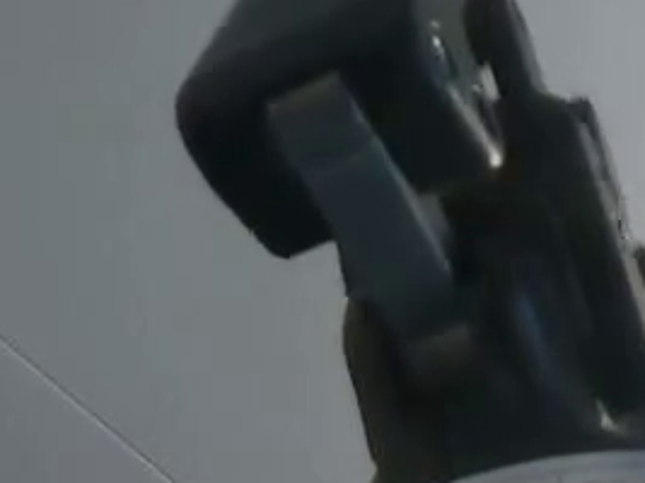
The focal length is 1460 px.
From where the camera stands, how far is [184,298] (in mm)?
1337

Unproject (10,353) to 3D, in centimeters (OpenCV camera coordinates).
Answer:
(-28.4, 10.3, 133.5)

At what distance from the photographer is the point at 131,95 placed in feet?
4.279

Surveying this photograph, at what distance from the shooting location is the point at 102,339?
1.338 m

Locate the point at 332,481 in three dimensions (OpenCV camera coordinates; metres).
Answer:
(0.009, 0.225, 1.373)

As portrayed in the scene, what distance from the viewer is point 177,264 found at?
4.368ft

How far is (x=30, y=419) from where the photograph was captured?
134.5 cm

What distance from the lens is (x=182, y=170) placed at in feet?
4.327

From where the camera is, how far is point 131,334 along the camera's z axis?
1.339 meters

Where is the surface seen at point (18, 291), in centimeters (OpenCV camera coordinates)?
(-27.6, 4.5, 132.6)

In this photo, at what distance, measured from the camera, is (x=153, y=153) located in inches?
51.73

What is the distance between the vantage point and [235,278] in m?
1.337
